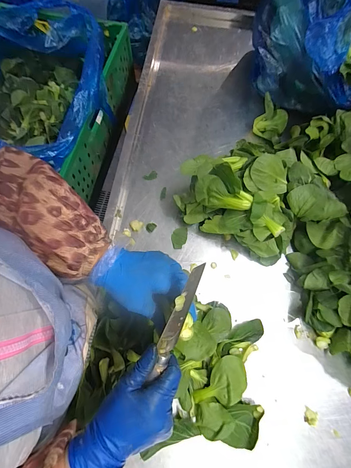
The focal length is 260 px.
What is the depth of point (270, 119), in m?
0.542
